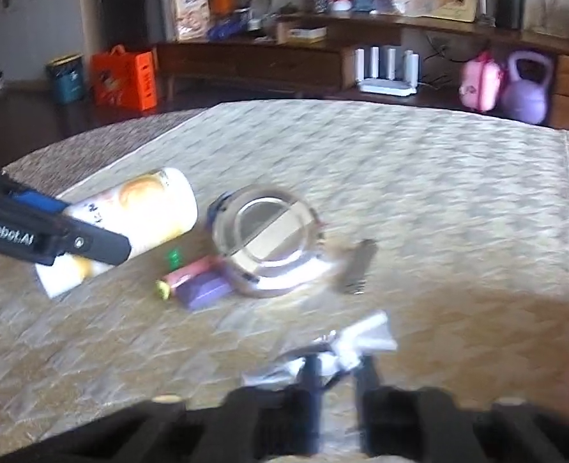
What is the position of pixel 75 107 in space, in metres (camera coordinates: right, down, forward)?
(-1.317, -0.770, 2.700)

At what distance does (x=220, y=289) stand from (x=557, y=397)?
0.734 ft

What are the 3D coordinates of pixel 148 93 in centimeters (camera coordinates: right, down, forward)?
(-74.0, -74.0, 241.6)

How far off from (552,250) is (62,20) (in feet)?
11.031

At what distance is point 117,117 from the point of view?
2.361 metres

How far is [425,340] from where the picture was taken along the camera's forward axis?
27.7 cm

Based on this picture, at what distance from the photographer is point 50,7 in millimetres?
2826

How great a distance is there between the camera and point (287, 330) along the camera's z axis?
0.965 feet

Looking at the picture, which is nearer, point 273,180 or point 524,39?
point 273,180

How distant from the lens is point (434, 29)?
1556mm

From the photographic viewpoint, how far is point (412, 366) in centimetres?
25.9

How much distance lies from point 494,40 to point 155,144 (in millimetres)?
1383

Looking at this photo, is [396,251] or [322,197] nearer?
[396,251]

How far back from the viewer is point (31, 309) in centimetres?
32.4

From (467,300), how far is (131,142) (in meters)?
0.495

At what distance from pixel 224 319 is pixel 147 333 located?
0.052 metres

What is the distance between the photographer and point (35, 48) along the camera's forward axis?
312.8 cm

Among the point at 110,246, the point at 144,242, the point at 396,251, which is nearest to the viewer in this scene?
the point at 110,246

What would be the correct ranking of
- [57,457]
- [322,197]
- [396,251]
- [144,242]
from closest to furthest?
1. [57,457]
2. [144,242]
3. [396,251]
4. [322,197]

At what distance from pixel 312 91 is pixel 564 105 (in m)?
1.037

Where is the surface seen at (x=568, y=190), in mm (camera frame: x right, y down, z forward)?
(293, -46, 432)

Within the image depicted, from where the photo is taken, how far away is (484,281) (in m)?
0.320
